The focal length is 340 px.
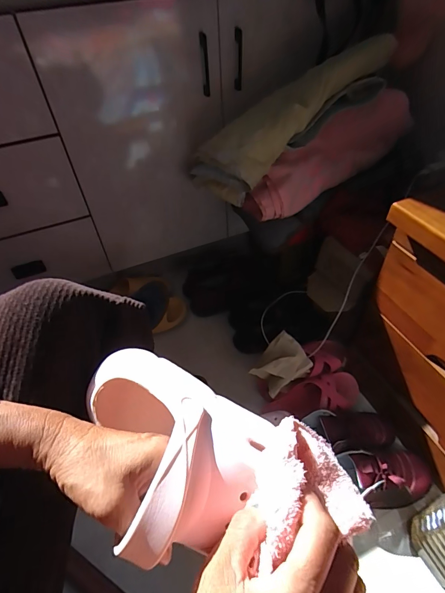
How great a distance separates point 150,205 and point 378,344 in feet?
2.25

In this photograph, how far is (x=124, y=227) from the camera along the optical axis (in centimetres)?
97.0

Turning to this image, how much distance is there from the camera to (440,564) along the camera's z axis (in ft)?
1.82

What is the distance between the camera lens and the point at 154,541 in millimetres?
213

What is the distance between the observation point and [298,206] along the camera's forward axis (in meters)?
0.79

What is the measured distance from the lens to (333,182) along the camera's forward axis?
2.658ft

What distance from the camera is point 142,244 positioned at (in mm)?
1025

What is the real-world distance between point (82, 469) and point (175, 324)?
30.93 inches

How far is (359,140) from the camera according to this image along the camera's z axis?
30.23 inches

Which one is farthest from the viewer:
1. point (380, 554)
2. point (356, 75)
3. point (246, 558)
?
point (356, 75)

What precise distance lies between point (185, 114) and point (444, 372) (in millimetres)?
816

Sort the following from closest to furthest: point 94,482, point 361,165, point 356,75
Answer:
1. point 94,482
2. point 356,75
3. point 361,165

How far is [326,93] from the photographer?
0.70 m

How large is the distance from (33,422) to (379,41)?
2.965 feet

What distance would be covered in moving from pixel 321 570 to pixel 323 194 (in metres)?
0.77

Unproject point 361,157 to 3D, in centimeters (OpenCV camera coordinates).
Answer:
(32.1, -32.0, 79.1)

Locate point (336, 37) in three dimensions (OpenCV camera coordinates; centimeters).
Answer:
(25.7, -58.6, 77.7)

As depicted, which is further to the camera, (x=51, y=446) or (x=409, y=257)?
(x=409, y=257)

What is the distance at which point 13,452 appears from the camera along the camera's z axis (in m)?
0.24

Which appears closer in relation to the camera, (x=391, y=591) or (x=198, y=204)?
(x=391, y=591)

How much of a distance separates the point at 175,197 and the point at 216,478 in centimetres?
79.3

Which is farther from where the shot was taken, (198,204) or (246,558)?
(198,204)

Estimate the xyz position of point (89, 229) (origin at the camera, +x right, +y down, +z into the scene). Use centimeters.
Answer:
(-35.5, -17.7, 91.5)
